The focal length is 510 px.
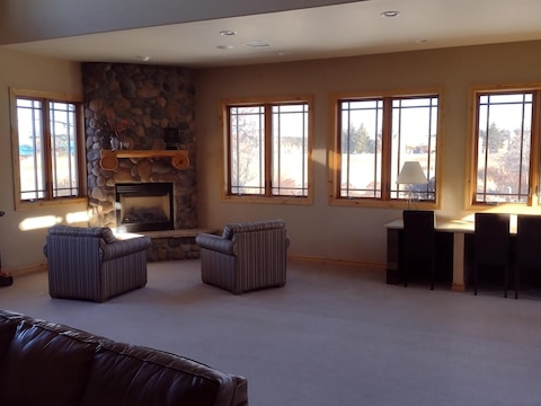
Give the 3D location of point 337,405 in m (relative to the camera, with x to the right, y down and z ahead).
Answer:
(0.43, 1.28, 3.24)

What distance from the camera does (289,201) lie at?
7.81m

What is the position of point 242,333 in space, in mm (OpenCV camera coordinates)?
(-244, 1157, 4573)

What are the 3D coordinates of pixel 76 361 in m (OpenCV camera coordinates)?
(-0.74, 0.61, 2.00)

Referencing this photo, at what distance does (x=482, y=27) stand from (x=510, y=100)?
1.43 m

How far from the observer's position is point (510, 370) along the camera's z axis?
3.71 metres

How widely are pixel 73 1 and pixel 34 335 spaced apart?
189 inches

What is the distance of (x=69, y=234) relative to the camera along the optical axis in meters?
5.60

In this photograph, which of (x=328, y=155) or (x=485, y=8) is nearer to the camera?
(x=485, y=8)

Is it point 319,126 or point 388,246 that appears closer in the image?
point 388,246

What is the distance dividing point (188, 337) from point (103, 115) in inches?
173

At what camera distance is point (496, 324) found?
474cm

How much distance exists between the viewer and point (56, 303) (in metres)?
5.59

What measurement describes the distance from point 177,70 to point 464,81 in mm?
4290

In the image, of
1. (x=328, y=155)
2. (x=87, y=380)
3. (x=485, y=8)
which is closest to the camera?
(x=87, y=380)

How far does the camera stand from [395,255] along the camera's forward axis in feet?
20.5

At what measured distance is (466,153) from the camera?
21.7ft

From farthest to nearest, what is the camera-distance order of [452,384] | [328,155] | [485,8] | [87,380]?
[328,155], [485,8], [452,384], [87,380]

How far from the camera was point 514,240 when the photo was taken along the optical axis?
6.17 metres

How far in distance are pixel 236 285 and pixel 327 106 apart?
3.11 m

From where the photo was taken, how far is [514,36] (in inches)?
232

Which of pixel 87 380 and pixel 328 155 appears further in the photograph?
pixel 328 155

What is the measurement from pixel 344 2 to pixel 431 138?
2.96 meters
